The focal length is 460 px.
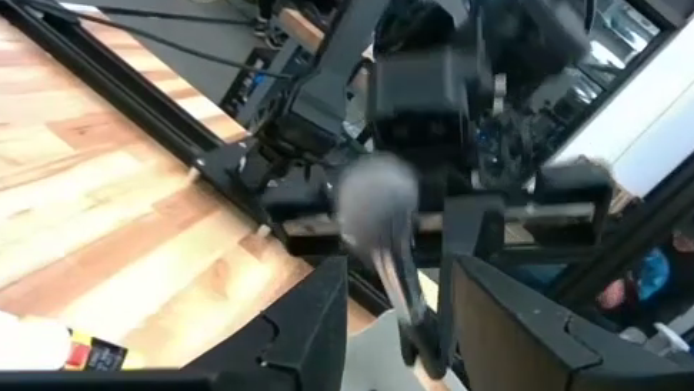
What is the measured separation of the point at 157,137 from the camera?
0.568 metres

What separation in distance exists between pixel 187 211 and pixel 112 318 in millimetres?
168

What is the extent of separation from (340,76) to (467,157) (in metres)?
0.309

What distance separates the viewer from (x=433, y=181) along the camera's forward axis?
244 millimetres

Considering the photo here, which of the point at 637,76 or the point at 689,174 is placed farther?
the point at 637,76

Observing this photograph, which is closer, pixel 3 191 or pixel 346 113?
pixel 3 191

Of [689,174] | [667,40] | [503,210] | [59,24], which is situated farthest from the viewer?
[667,40]

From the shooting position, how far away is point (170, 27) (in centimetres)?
327.2

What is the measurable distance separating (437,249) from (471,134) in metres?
0.064

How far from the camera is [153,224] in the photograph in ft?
1.495

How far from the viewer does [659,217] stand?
0.444 meters

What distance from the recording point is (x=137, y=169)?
50.4 centimetres

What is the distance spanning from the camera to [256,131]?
539 millimetres

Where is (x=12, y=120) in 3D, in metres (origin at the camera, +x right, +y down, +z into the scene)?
(-0.317, -0.071, 0.447)

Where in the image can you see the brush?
(407, 293)

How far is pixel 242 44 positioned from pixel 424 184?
4.012 meters

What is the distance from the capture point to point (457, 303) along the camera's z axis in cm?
10.0

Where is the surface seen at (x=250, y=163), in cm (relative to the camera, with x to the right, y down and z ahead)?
(-11.5, -3.8, 55.9)
